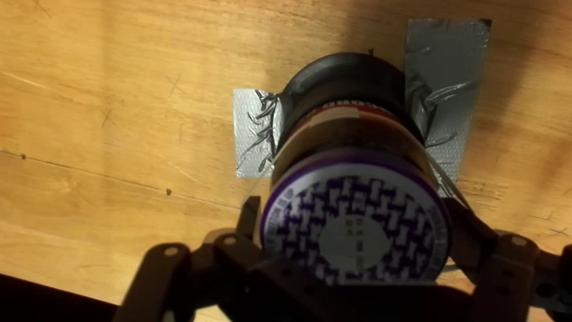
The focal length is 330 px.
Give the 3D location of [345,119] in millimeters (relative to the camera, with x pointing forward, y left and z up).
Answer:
(134, -24, 18)

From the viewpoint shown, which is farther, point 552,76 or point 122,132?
point 122,132

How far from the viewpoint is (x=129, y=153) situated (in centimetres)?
27.2

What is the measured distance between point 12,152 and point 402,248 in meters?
0.334

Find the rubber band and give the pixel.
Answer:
(450, 184)

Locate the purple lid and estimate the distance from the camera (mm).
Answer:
[353,243], 112 mm

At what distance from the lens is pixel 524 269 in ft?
0.305

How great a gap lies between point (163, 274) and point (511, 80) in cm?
23.0

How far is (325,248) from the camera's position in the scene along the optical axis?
113mm

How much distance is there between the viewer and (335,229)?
0.360 ft

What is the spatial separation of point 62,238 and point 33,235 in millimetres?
31

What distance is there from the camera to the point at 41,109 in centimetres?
26.8

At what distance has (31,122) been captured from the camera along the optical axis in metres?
0.274

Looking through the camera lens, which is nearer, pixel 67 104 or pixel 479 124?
pixel 479 124

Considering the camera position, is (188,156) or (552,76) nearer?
(552,76)

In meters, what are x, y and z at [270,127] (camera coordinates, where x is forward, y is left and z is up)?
(0.244, 0.013, 0.026)

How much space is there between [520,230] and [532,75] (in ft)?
0.378

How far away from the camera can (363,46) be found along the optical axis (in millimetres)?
215

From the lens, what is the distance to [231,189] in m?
0.271
